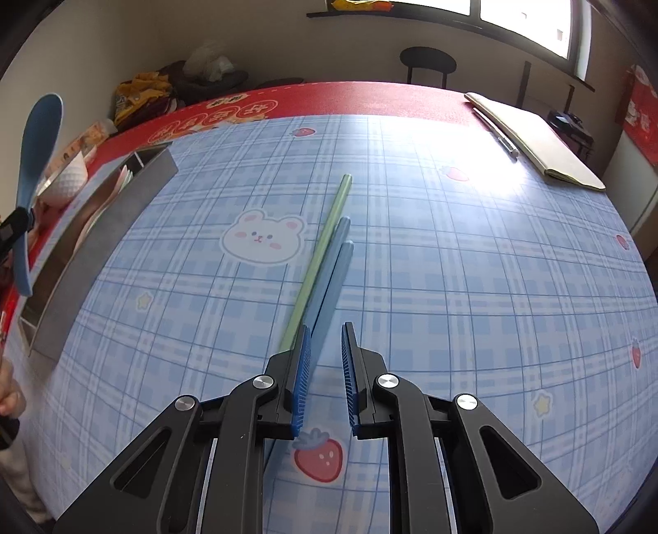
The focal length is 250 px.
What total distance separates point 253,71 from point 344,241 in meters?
1.243

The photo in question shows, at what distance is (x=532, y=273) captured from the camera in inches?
5.63

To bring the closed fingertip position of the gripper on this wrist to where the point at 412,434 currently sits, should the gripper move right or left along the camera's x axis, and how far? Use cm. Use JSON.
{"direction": "right", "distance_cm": 2.1}

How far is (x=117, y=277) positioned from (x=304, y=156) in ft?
0.723

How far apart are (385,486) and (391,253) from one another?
0.140 meters

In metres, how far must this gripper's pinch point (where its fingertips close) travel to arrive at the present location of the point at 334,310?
0.023

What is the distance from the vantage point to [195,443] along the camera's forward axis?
53 millimetres

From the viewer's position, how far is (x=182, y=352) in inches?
5.41

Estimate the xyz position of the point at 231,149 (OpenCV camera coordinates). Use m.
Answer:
(-0.115, -0.153, 0.272)

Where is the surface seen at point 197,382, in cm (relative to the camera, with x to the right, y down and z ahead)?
(-7.5, 6.4, 12.7)

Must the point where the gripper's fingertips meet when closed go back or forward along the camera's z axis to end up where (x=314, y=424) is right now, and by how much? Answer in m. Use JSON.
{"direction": "back", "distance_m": 0.018}

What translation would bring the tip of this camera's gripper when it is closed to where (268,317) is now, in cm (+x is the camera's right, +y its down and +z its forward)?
(-3.5, -1.0, 1.8)

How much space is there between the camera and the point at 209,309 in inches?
6.02

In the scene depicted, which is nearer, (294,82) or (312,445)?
(312,445)

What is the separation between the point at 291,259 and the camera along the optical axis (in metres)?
0.169

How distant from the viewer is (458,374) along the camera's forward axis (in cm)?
11.7

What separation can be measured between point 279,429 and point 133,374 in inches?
5.43

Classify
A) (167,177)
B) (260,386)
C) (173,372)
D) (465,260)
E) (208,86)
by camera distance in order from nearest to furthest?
(260,386), (173,372), (465,260), (167,177), (208,86)

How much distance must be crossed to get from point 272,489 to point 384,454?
2.36 inches

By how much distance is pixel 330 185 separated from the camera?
0.687ft

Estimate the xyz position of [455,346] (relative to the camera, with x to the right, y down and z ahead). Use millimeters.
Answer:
(74, 41, 125)

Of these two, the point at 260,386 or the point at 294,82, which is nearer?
the point at 260,386

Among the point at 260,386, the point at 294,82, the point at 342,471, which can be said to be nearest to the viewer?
the point at 260,386

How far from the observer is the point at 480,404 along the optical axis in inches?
2.37

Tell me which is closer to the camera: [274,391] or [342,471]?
[274,391]

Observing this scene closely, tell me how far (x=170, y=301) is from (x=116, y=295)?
0.235ft

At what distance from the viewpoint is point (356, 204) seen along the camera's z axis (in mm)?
193
